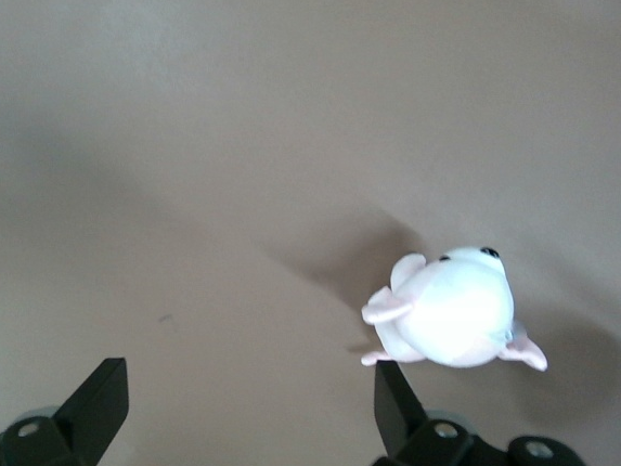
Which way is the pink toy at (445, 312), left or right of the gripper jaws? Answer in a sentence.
Relative to the end effector, the pink toy at (445, 312) falls on the right.

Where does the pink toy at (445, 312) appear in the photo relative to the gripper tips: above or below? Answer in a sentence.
The pink toy at (445, 312) appears above the gripper tips in the photo.

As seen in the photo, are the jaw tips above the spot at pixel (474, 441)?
Yes.

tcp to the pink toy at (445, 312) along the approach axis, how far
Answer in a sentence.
The forward distance from the fingertips along the gripper's axis to the pink toy at (445, 312) is 18.6 cm.

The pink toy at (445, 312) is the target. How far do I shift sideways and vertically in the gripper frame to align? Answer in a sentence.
The sideways and vertical offset from the gripper's axis to the pink toy at (445, 312) is 15.1 cm to the right and 2.7 cm down.

